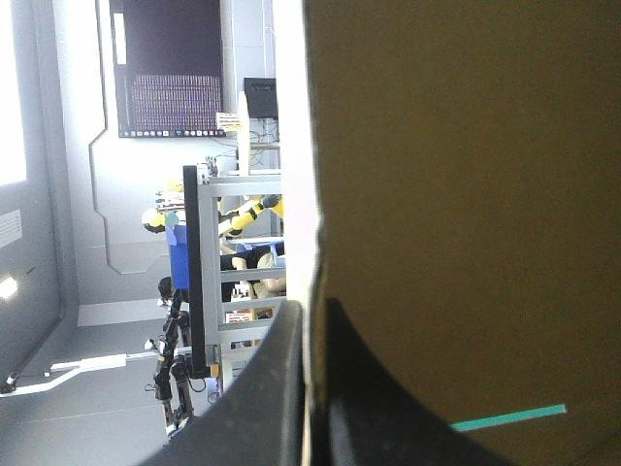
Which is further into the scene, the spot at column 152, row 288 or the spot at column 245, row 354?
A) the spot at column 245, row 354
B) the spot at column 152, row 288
B
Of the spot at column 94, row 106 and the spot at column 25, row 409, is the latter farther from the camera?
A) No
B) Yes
A
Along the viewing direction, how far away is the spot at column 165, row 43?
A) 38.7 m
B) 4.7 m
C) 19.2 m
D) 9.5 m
B
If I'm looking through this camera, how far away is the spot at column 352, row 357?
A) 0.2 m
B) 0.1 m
B
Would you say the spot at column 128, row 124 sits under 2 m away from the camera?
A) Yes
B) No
B
